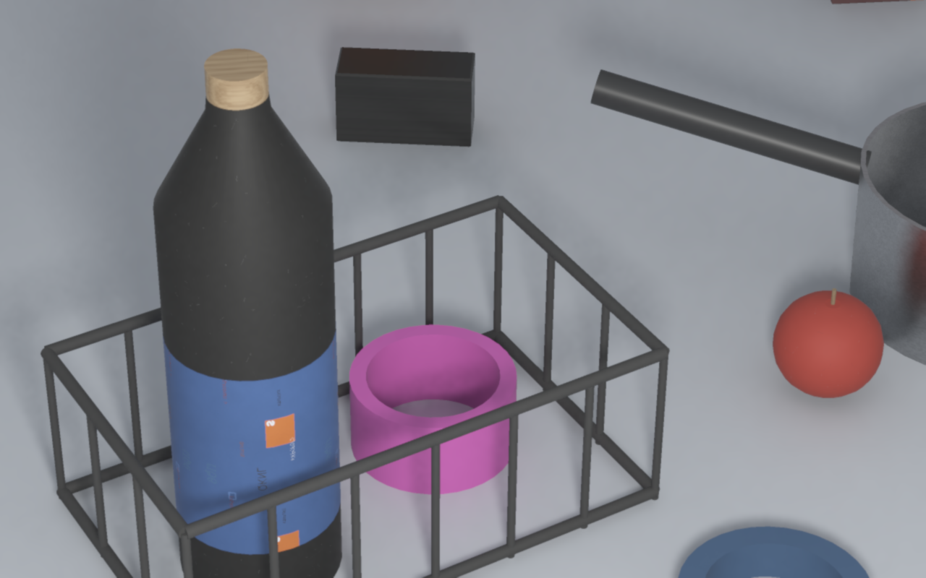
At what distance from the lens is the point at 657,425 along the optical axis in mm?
1398

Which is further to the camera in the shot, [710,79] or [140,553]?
[710,79]

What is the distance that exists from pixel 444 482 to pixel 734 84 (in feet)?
1.586

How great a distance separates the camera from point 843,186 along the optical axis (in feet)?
5.532

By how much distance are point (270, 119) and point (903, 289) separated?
46.8 cm

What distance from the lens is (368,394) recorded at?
142.8 centimetres

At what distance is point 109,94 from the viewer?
1772mm

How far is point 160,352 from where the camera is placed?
1536 mm

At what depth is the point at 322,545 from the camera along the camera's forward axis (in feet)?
4.434

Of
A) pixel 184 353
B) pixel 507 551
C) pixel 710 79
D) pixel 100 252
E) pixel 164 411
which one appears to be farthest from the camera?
pixel 710 79

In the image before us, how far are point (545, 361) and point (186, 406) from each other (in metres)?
0.278

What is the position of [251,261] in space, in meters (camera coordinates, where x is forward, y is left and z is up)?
(1.222, 0.101, 0.013)

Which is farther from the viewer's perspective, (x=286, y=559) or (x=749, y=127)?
(x=749, y=127)

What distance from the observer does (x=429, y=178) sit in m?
1.691

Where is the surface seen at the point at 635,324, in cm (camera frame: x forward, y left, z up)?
(138.7, -9.4, -1.9)

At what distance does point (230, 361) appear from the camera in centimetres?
125.7

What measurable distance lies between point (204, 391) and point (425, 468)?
0.189 metres

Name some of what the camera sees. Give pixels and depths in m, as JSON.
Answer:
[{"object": "block", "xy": [405, 97], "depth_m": 1.700}]
